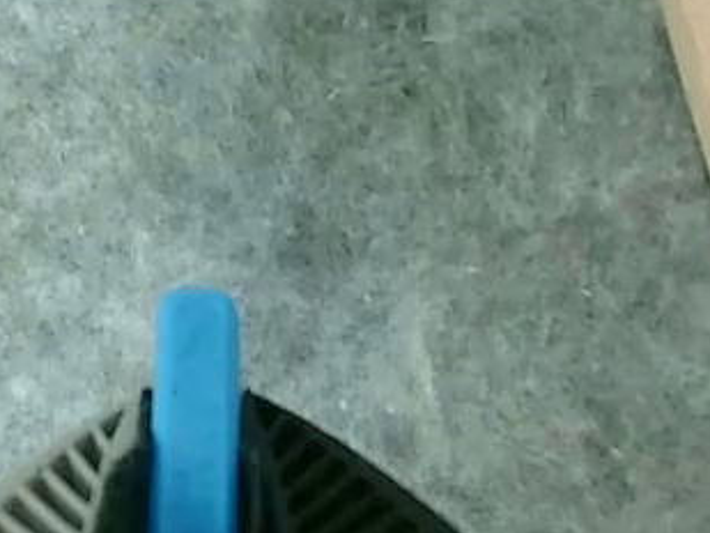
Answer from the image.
Operator: Measure how far the surface at (90, 56) and the surface at (371, 79) are from each other. Use a full sentence.
Robot: Measured point to point, the surface at (90, 56) and the surface at (371, 79) are 42mm apart.
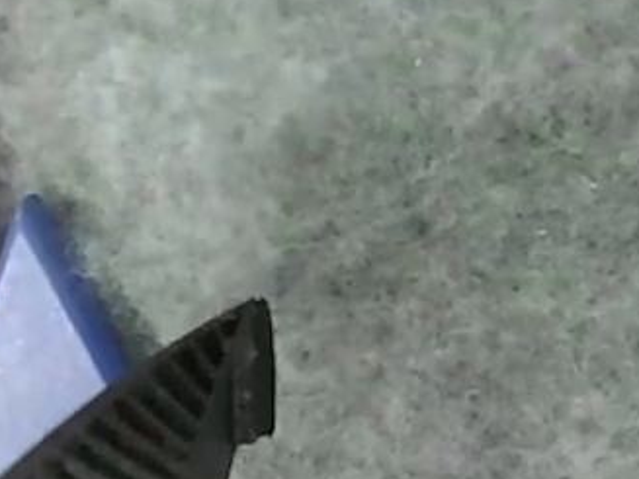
Operator: Measure how far the surface at (282, 210) and the surface at (81, 386) are from each other. Use a full sentence.
Robot: Measured point to point, the surface at (282, 210) and the surface at (81, 386) are 38mm apart.
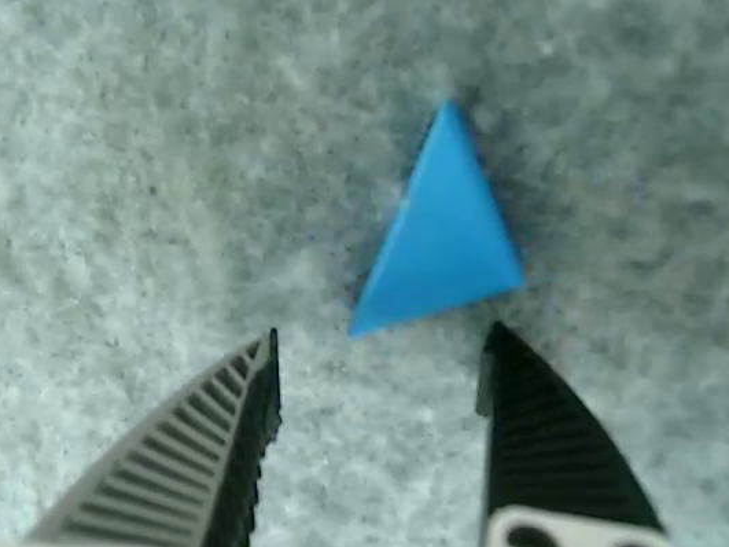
Operator: Measure how far the surface at (63, 345) and the surface at (308, 166) are from each other. Use a full sentence.
Robot: Measured point to point, the surface at (63, 345) and the surface at (308, 166) are 70mm apart.
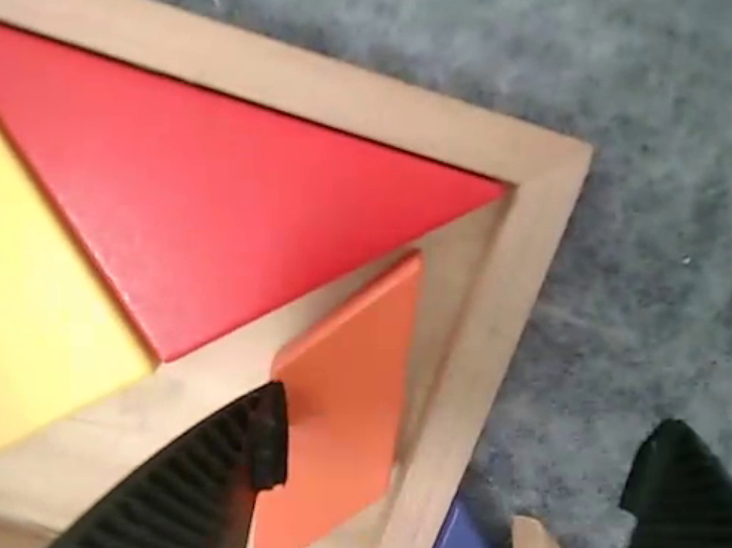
Operator: Measure how far the surface at (694, 250) and the surface at (546, 14) are from each other. Use a full sentence.
Robot: Measured point to point, the surface at (694, 250) and the surface at (546, 14) are 53mm apart.
